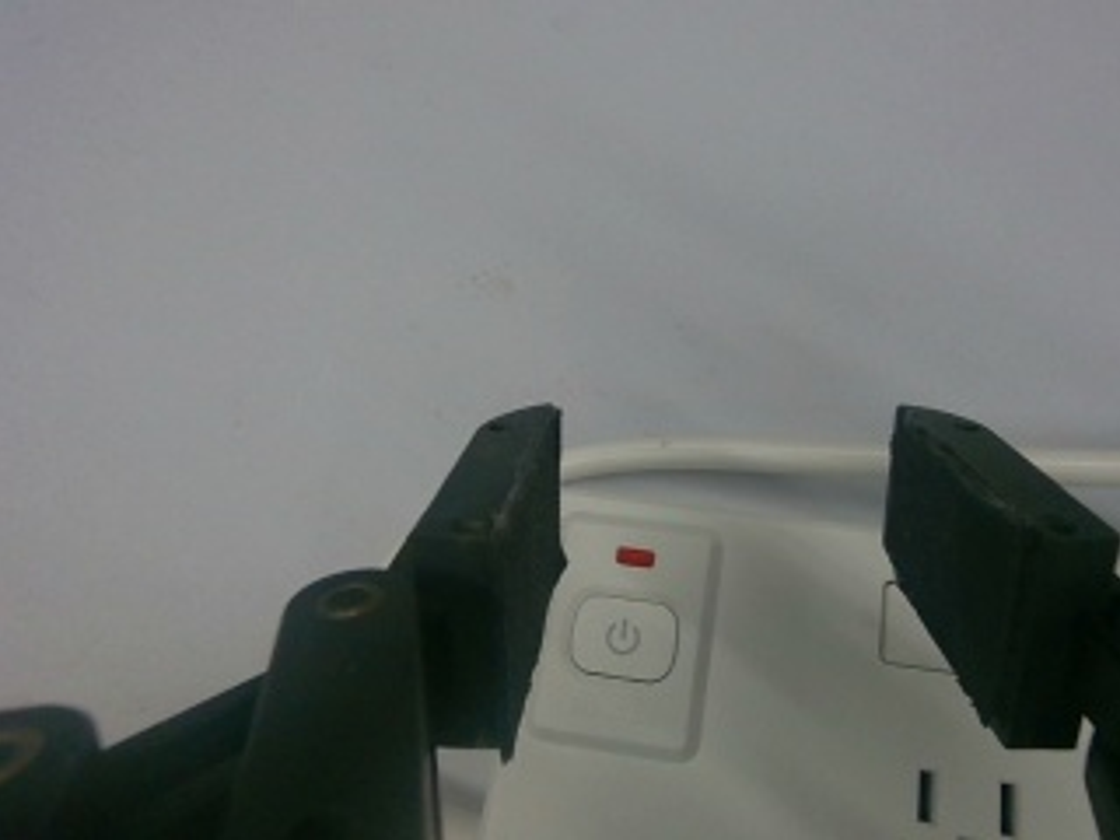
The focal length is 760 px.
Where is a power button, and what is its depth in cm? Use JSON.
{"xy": [624, 645], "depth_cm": 12.4}
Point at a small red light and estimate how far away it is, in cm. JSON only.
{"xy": [638, 558], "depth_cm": 12.9}
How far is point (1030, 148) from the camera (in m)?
0.179
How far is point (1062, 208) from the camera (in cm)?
17.3
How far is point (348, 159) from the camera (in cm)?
19.4
